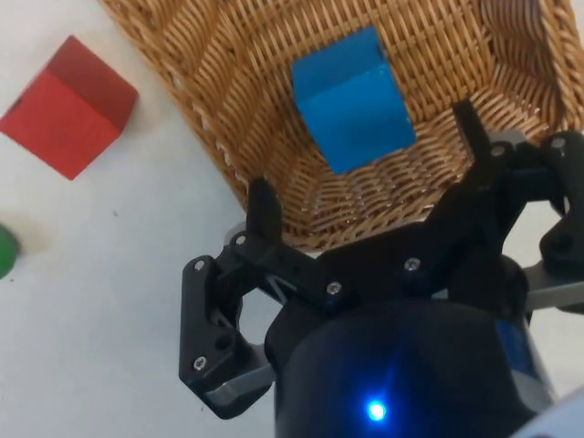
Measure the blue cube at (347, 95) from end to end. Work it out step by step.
Actual size ≈ 6.7 cm
Edges: (327, 47), (375, 159)
Size in the image = √((375 − 327)² + (159 − 47)²) = 122 px
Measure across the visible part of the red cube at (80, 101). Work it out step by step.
Actual size ≈ 6.6 cm
Edges: (37, 154), (109, 67)
Size in the image = √((109 − 37)² + (154 − 67)²) = 113 px
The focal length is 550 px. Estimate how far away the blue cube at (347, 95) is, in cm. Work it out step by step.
Depth = focal length × actual size ÷ size in the image = 550 × 6.7 ÷ 122 = 30.2 cm
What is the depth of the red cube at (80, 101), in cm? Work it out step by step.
Depth = focal length × actual size ÷ size in the image = 550 × 6.6 ÷ 113 = 32.1 cm
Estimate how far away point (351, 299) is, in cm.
13.6
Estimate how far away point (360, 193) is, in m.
0.349
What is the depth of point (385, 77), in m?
0.272
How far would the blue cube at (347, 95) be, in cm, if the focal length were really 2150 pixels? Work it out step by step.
Depth = focal length × actual size ÷ size in the image = 2150 × 6.7 ÷ 122 = 118.1 cm
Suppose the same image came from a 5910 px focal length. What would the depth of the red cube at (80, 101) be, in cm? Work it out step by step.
Depth = focal length × actual size ÷ size in the image = 5910 × 6.6 ÷ 113 = 345.2 cm
